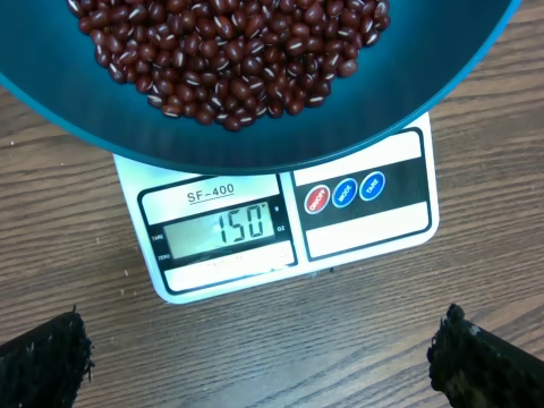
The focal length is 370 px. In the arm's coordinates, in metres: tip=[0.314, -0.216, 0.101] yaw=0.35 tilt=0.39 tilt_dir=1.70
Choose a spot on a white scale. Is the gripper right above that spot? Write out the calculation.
White scale: at (238, 232)
Going straight down, the gripper lands at: (250, 256)
Error right in the picture ≈ -0.007 m
Error up in the picture ≈ 0.013 m
Picture right, in the arm's axes = (cos(yaw), sin(yaw)) = (cos(0.35), sin(0.35)) = (0.939, 0.343)
Picture up, in the arm's axes = (-sin(yaw), cos(yaw)) = (-0.343, 0.939)
Move = error right * picture right + error up * picture up = -0.007 * (0.939, 0.343) + 0.013 * (-0.343, 0.939) = (-0.011, 0.010) m
Goal = tip + move = (0.314, -0.216) + (-0.011, 0.010) = (0.303, -0.206) m
Distance to move = sqrt((-0.011)^2 + 0.010^2) = 0.015 m
Lined up (within 0.02 m)? 0.015 < 0.02, so yes
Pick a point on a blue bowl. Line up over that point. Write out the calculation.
Blue bowl: at (19, 35)
Going straight down, the gripper lands at: (250, 256)
Error right in the picture ≈ -0.072 m
Error up in the picture ≈ 0.082 m
Picture right, in the arm's axes = (cos(yaw), sin(yaw)) = (cos(0.35), sin(0.35)) = (0.939, 0.343)
Picture up, in the arm's axes = (-sin(yaw), cos(yaw)) = (-0.343, 0.939)
Move = error right * picture right + error up * picture up = -0.072 * (0.939, 0.343) + 0.082 * (-0.343, 0.939) = (-0.096, 0.052) m
Goal = tip + move = (0.314, -0.216) + (-0.096, 0.052) = (0.218, -0.164) m
Distance to move = sqrt((-0.096)^2 + 0.052^2) = 0.109 m
Already lined up (within 0.02 m)? 0.109 >= 0.02, so no
